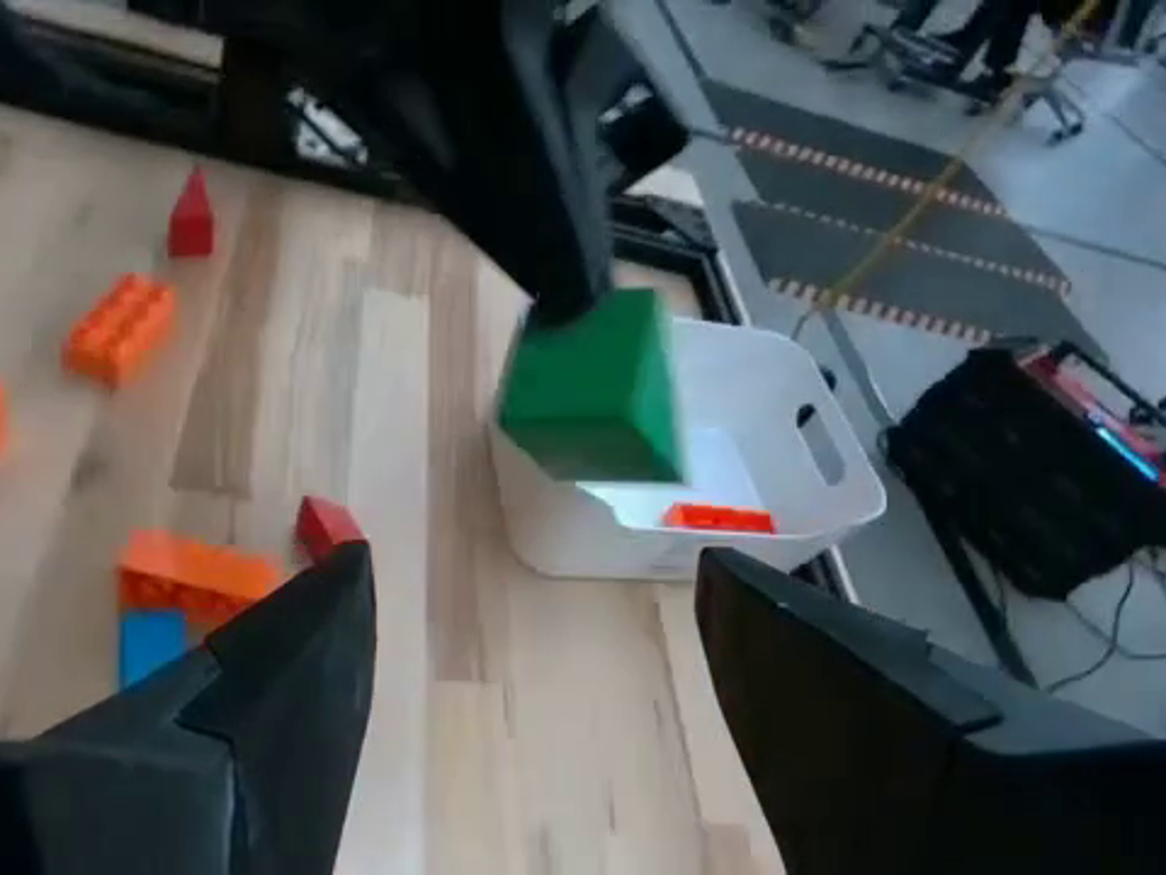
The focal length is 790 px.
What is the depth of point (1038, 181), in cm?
397.4
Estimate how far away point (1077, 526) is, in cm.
188.9
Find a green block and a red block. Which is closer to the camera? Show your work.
Green block: pixel (586, 414), depth ≈ 15.0 cm
Red block: pixel (193, 227), depth ≈ 48.7 cm
Comparison: 15.0 < 48.7
Answer: green block
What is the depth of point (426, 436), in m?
0.465
